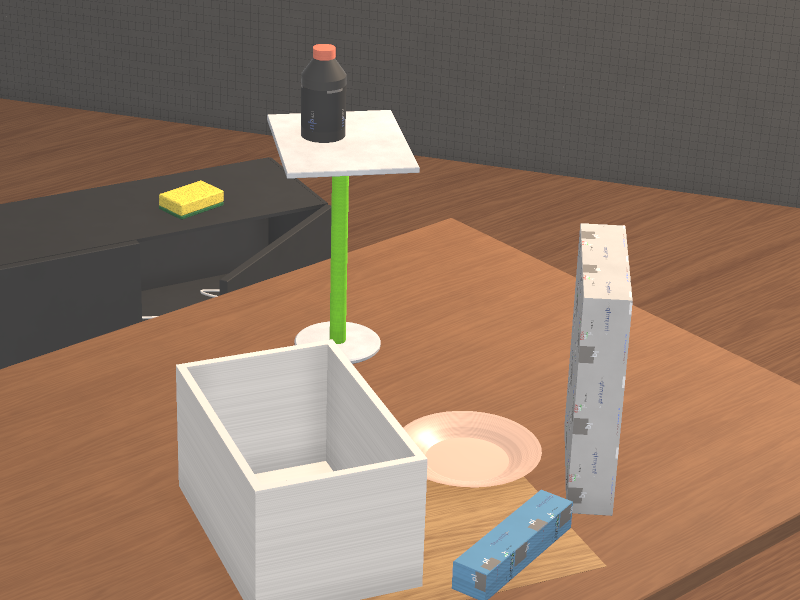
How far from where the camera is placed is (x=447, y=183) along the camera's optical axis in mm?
4934

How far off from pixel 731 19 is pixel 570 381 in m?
2.491

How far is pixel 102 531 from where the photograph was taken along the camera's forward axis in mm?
2267

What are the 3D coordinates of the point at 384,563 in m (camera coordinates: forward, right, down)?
(2.149, -0.017, 0.296)

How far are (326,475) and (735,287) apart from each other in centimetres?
252.1

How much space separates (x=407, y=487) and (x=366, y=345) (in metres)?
0.596

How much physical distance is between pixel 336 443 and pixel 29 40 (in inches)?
125.65

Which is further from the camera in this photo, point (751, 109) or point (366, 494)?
point (751, 109)

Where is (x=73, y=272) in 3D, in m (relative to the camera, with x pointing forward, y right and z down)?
(3.013, -0.515, -0.043)

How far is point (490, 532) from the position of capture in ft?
7.281

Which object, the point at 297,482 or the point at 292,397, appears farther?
the point at 292,397

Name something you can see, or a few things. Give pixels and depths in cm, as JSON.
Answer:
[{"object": "bottle", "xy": [323, 97], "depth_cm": 252.7}, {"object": "plate", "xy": [474, 448], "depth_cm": 245.5}]

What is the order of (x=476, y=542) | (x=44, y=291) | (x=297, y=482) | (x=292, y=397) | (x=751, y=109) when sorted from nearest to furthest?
(x=297, y=482), (x=476, y=542), (x=292, y=397), (x=44, y=291), (x=751, y=109)

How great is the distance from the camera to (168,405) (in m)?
2.539

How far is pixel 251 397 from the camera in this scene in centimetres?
233.5

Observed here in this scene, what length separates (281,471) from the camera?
2393 mm

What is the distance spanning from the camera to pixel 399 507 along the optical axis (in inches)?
83.59

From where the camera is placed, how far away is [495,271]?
2939mm
